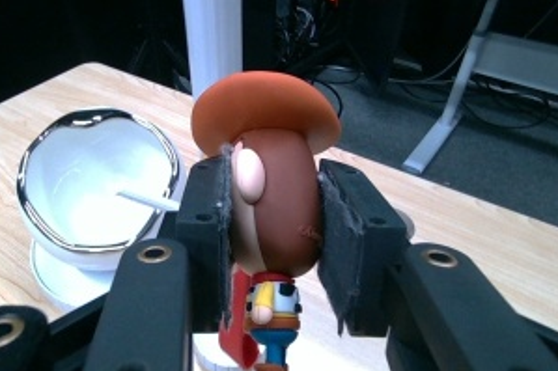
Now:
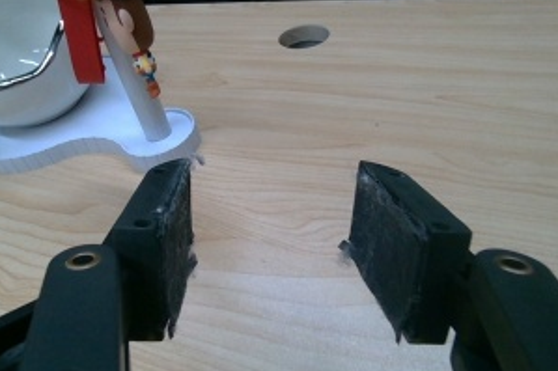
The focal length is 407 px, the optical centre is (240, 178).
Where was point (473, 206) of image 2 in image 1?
out of view
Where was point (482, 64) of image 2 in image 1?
out of view
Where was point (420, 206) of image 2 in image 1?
on the gripper
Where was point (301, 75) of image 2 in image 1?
hidden
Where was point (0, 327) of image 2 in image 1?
on the gripper
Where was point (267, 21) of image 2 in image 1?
hidden
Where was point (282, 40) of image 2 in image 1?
hidden
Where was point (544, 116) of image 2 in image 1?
out of view
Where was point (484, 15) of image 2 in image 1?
out of view
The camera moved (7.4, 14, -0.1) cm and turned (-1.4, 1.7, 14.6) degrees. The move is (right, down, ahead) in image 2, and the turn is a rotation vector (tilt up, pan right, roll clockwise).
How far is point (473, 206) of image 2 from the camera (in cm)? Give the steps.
Match in image 1: out of view, so can't triangulate
Estimated depth ≈ 22.3 cm
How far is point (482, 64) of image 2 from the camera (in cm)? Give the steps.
Match in image 1: out of view, so can't triangulate
Estimated depth ≈ 31.5 cm
